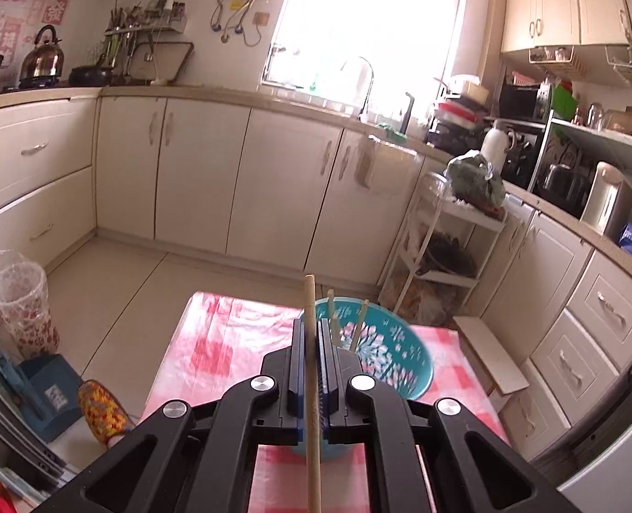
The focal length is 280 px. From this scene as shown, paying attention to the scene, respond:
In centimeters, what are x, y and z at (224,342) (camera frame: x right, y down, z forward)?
(-13.3, 12.6, 38.1)

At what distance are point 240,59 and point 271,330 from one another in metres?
1.54

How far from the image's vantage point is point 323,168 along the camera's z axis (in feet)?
3.60

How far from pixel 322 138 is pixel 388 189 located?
325 mm

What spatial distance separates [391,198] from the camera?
1.17 meters

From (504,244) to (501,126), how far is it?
2.001ft

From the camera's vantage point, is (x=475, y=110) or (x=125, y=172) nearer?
(x=125, y=172)

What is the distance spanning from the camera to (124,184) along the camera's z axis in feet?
3.46

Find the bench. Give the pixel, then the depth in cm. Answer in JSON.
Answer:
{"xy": [492, 352], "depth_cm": 79.7}

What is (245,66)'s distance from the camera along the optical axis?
1.30 m

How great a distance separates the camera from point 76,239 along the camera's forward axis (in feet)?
3.23

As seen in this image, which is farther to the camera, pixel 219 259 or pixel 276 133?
pixel 219 259

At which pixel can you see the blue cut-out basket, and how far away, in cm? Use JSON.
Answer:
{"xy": [390, 353], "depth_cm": 28.1}

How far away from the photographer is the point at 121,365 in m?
0.68

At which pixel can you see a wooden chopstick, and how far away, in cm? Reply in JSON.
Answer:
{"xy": [312, 416], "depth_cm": 10.5}

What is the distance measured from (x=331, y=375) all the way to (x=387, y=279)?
1241 mm

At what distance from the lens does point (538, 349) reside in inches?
28.17

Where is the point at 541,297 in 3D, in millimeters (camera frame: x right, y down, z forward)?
(808, 147, 759)

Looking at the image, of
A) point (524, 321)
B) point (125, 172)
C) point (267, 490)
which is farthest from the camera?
point (125, 172)

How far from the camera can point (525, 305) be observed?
0.83m
